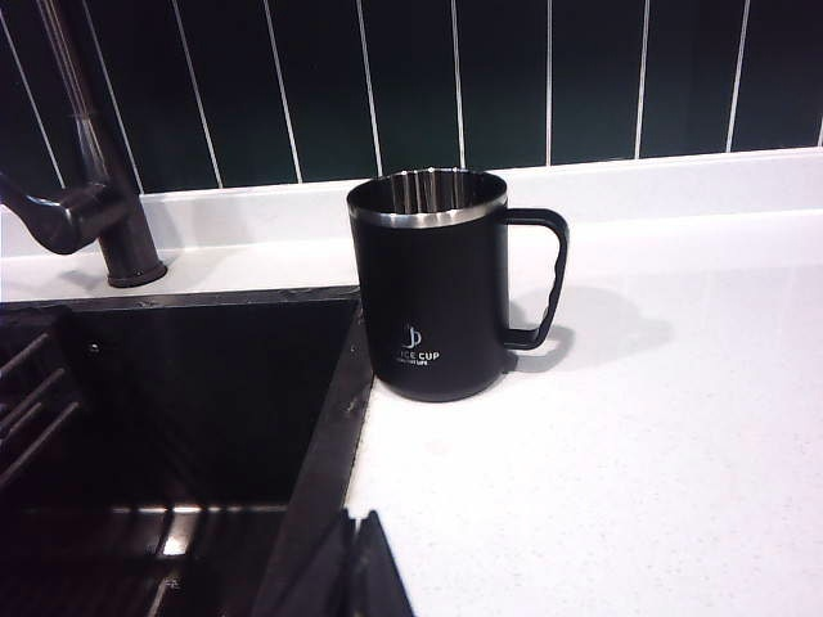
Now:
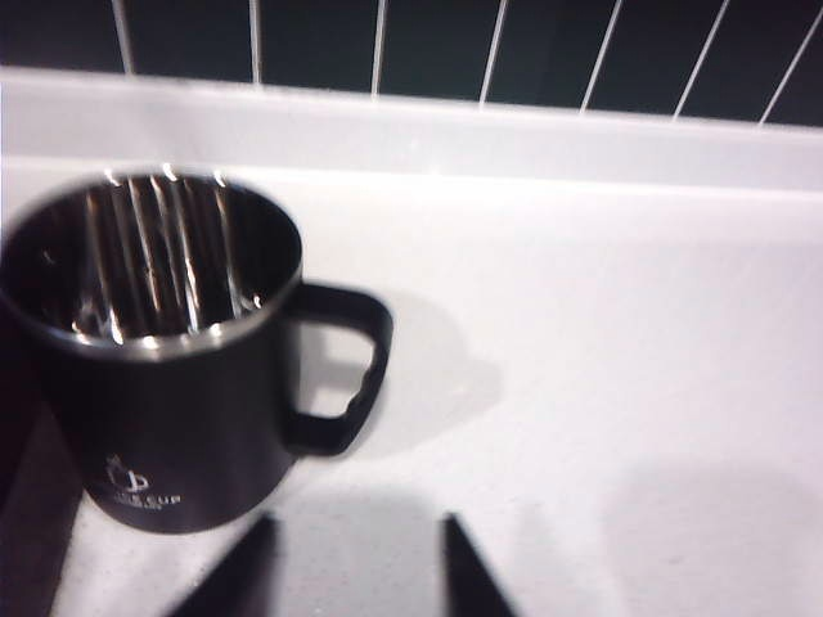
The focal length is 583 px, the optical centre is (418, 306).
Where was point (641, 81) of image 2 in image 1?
[776, 118]
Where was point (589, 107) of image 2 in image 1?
[733, 147]
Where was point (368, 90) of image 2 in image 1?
[541, 164]
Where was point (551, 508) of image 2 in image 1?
[721, 395]
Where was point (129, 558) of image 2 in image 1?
[404, 413]
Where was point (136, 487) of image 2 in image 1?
[414, 344]
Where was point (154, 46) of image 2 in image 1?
[396, 156]
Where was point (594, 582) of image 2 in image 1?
[764, 435]
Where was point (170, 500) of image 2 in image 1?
[433, 356]
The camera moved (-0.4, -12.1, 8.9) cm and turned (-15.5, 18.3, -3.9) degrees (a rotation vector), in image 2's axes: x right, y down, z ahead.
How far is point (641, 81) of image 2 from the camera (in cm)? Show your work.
Same point in image 1: (776, 118)
Lens distortion: small
Corrected for the turn = (776, 118) rotated by (15.5, -18.3, 3.9) degrees = (597, -17)
Disparity in y = -17 - 81 = -98 px
Pixels from centre = -17 - 306 = -323 px
Depth = (focal length × move down - pixels from centre × move ahead) / disparity = (583 × (-12.1) - (-323) × 8.9) / (-98) = (-7054.3 - (-2874.7)) / (-98) = -4179.6 / (-98) = 42.6 cm
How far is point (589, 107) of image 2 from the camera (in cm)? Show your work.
Same point in image 1: (733, 147)
Lens distortion: small
Corrected for the turn = (733, 147) rotated by (15.5, -18.3, 3.9) degrees = (556, 6)
Disparity in y = 6 - 107 = -101 px
Pixels from centre = 6 - 306 = -300 px
Depth = (focal length × move down - pixels from centre × move ahead) / disparity = (583 × (-12.1) - (-300) × 8.9) / (-101) = (-7054.3 - (-2670)) / (-101) = -4384.3 / (-101) = 43.4 cm
